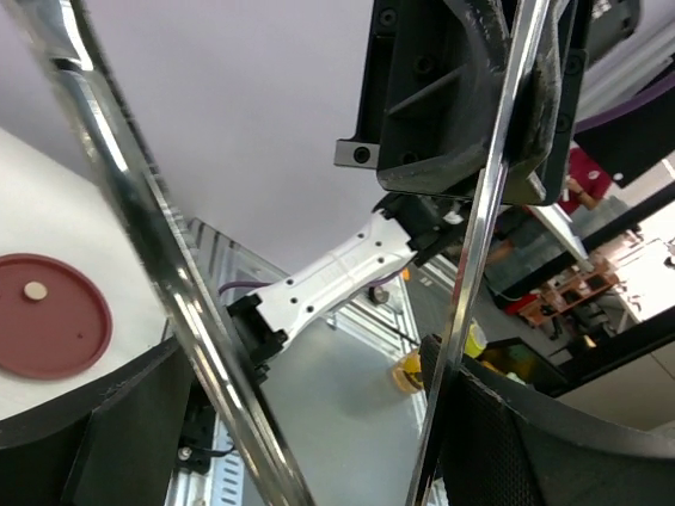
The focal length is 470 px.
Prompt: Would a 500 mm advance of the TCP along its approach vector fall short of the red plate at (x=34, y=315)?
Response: no

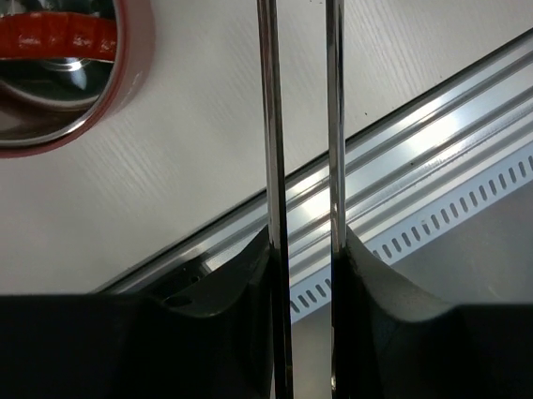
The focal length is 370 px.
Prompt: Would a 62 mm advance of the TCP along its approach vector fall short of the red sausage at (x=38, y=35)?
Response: yes

